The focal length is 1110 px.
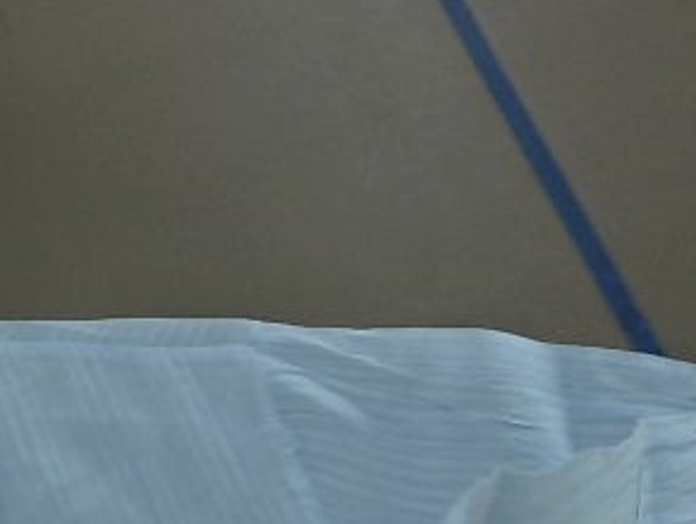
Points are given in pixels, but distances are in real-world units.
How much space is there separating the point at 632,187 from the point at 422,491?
0.146m

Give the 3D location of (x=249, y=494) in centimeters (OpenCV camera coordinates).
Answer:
(-3.8, 8.7, 42.7)

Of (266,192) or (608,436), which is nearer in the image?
(608,436)

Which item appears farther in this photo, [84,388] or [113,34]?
[113,34]

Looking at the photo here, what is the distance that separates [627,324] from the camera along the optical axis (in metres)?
0.436

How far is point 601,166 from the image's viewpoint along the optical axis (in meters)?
0.457

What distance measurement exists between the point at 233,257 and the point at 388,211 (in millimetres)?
67

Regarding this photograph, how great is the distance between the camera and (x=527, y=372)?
0.433 m

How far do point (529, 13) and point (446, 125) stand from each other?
6.4 cm

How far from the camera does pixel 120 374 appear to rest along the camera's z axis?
44.7cm

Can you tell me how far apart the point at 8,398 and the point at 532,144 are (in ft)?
0.782

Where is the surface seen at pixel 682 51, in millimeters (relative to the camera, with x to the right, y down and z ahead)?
(138, -88, 470)

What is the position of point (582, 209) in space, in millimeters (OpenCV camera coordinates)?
(93, -22, 452)

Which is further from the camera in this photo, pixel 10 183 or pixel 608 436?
pixel 10 183

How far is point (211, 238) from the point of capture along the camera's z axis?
46.1 centimetres

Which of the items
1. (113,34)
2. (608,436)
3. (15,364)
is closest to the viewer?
(608,436)

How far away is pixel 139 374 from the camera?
0.446 meters

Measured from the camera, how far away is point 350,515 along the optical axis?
42.1 cm

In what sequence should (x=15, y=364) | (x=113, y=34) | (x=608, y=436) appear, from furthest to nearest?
(x=113, y=34)
(x=15, y=364)
(x=608, y=436)

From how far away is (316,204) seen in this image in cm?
46.2

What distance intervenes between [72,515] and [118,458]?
27 mm

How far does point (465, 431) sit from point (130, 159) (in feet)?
0.595

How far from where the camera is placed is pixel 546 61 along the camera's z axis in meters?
0.474
